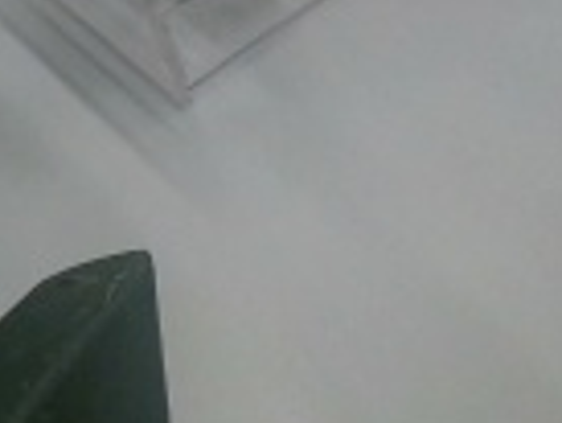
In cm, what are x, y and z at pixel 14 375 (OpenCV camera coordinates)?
(-2.2, 1.4, 7.8)

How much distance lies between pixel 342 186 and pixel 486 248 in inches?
1.64

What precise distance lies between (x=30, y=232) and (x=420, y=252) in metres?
0.101

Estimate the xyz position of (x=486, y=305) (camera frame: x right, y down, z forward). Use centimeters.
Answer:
(4.8, 2.2, 20.2)

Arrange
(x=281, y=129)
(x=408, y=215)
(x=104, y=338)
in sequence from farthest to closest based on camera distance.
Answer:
(x=281, y=129)
(x=408, y=215)
(x=104, y=338)

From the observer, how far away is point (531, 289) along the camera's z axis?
0.662 ft

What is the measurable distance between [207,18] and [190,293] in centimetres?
9.2

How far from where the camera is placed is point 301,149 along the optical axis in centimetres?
24.1

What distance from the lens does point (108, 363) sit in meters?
0.088

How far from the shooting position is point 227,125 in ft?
0.826

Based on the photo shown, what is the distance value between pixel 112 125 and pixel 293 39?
2.24 inches

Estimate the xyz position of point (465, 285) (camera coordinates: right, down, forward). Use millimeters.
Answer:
(44, 17, 206)

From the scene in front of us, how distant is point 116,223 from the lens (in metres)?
0.238

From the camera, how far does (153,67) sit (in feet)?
0.887

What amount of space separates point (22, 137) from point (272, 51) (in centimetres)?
7.4

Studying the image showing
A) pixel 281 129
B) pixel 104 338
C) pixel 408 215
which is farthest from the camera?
pixel 281 129

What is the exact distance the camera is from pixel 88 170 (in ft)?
0.825

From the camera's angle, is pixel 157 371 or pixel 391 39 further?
pixel 391 39

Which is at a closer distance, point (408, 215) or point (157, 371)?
point (157, 371)

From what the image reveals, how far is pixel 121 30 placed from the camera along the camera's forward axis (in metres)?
0.282

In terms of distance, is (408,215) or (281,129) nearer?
(408,215)

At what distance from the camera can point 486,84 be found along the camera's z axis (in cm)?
24.4

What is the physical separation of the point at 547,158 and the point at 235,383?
0.097 meters
